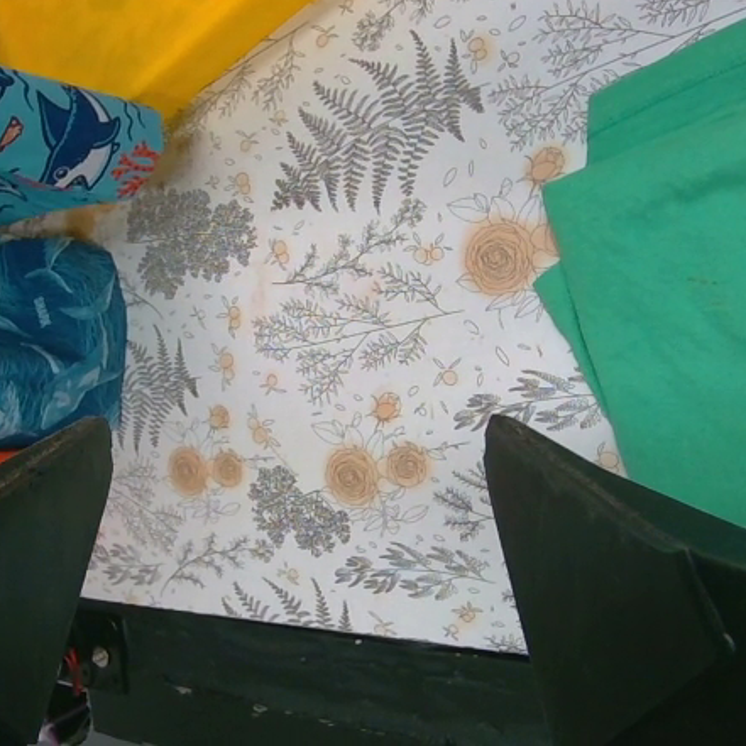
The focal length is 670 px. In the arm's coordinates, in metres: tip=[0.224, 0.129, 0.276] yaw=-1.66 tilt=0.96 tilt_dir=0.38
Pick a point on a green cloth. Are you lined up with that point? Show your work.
Green cloth: pixel (692, 293)
Spot straight below the gripper: (561, 363)
Error right in the image ≈ 0.065 m
Error up in the image ≈ 0.037 m
Image right, in the arm's axes = (cos(yaw), sin(yaw)) = (cos(-1.66), sin(-1.66)) = (-0.089, -0.996)
Image up, in the arm's axes = (-sin(yaw), cos(yaw)) = (0.996, -0.089)
Move = error right × image right + error up × image up = 0.065 × (-0.089, -0.996) + 0.037 × (0.996, -0.089) = (0.031, -0.068) m
Goal = tip + move = (0.224, 0.129) + (0.031, -0.068) = (0.255, 0.061) m
Distance to move = √(0.031² + (-0.068)²) = 0.075 m
Lined up (within 0.02 m)? 0.075 ≥ 0.02, so no
